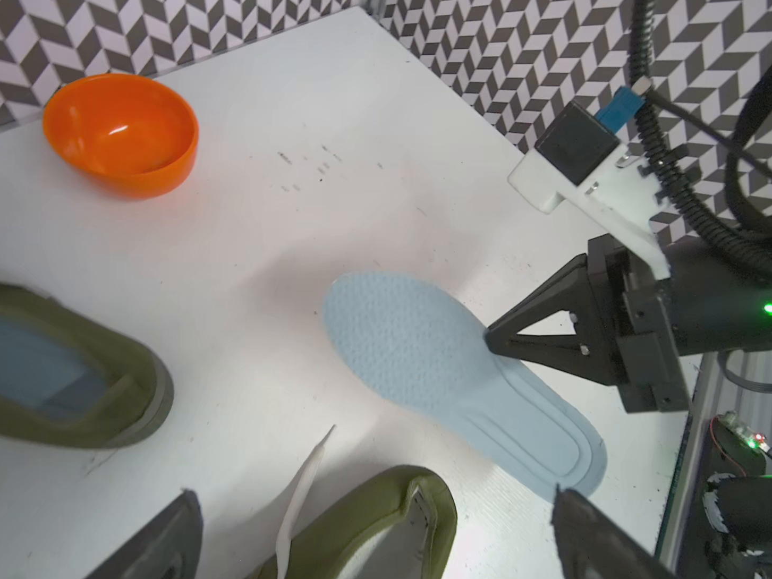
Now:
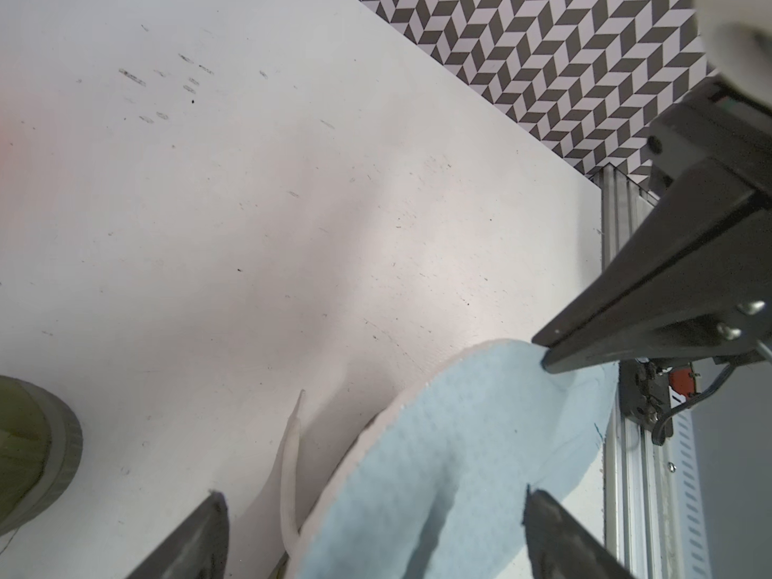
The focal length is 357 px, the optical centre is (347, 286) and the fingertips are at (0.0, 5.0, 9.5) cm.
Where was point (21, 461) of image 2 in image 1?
[134, 402]
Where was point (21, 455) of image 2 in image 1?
[135, 398]
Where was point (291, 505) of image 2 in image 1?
[294, 517]
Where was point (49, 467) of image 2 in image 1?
[147, 413]
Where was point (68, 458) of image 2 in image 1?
[159, 413]
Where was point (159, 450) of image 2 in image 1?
[216, 431]
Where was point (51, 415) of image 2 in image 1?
[160, 379]
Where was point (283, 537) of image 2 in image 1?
[277, 542]
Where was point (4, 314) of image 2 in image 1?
[157, 303]
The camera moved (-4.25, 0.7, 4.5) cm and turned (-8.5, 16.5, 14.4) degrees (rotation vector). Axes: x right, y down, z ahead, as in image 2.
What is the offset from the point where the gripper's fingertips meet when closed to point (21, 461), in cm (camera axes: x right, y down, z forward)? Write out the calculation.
In image 1: (134, 402)
Lens distortion: small, but non-square pixels can throw off triangulation
Estimated depth: about 14.3 cm
Right of the camera: about -13.1 cm
Down from the camera: about 6.6 cm
Offset = (right, down, depth) - fingertips = (-13.1, 6.6, 14.3) - (0.0, 5.0, 9.5) = (-13.1, 1.6, 4.8) cm
Between the fingers? no
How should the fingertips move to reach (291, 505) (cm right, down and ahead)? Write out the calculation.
In image 1: (294, 517)
Lens distortion: small, but non-square pixels can throw off triangulation
Estimated depth: about 22.5 cm
Right of the camera: about -3.5 cm
Down from the camera: about 12.9 cm
Offset = (right, down, depth) - fingertips = (-3.5, 12.9, 22.5) - (0.0, 5.0, 9.5) = (-3.5, 7.9, 13.0) cm
Between the fingers? no
